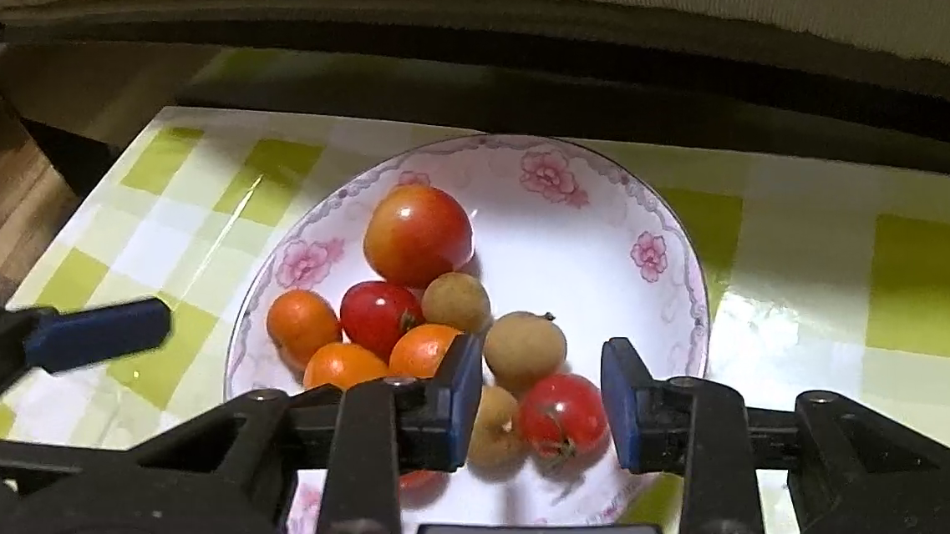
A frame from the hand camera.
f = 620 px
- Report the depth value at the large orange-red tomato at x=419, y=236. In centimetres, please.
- 23.4 centimetres.
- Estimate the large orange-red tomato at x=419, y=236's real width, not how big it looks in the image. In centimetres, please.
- 4.3 centimetres.
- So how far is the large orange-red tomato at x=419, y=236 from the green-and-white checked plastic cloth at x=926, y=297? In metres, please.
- 0.199 metres.
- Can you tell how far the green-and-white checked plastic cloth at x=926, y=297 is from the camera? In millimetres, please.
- 206 millimetres.
